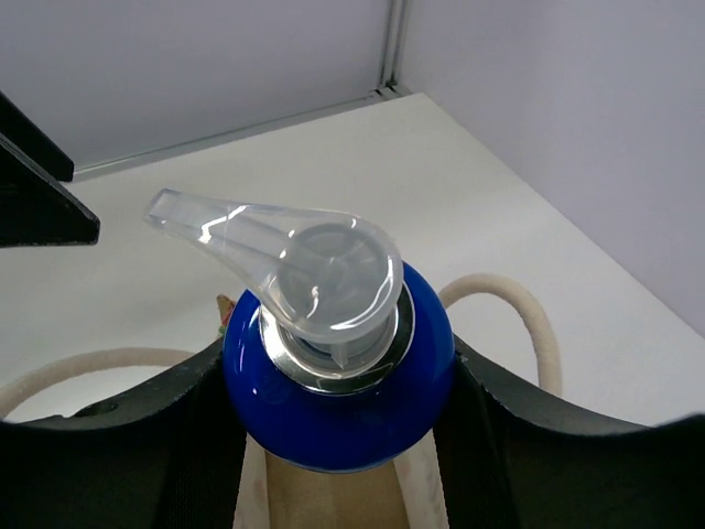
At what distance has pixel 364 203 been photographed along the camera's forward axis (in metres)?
0.584

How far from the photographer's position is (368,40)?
75.9 centimetres

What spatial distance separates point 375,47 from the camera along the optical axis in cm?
77.7

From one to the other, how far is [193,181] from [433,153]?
354 mm

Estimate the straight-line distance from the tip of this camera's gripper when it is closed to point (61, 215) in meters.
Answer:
0.123

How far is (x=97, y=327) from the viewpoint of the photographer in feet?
1.440

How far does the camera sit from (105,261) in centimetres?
49.0

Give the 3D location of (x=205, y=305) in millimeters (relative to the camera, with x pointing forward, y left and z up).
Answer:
(466, 159, -41)

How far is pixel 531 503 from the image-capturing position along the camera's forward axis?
0.063 m

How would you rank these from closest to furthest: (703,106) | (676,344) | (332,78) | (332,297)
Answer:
(332,297) → (703,106) → (676,344) → (332,78)

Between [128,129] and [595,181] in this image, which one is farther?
[128,129]

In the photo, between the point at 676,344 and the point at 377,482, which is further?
the point at 676,344

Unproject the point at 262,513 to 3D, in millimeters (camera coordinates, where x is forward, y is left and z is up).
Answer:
(326, 68, -187)

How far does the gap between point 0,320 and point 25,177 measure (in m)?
0.373

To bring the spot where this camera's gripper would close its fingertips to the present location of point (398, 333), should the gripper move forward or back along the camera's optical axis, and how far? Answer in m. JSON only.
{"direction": "back", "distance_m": 0.057}

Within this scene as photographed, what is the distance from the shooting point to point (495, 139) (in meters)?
0.660

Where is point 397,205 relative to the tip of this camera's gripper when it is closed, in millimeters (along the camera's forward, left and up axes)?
(439, -64, 105)

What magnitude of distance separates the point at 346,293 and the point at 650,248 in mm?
560

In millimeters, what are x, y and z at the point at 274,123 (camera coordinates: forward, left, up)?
(709, 128, 237)

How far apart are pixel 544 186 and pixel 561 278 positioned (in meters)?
0.151

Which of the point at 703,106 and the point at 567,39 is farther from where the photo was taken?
the point at 567,39

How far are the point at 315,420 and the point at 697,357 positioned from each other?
554 mm

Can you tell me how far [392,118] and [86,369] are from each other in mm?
617

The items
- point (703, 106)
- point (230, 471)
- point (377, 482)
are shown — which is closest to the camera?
point (230, 471)

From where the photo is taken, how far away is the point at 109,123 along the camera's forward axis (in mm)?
642

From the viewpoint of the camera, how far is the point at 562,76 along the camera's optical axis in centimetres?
52.7

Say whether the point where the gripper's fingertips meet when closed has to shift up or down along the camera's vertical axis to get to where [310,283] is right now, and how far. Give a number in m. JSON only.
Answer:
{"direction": "up", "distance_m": 0.017}
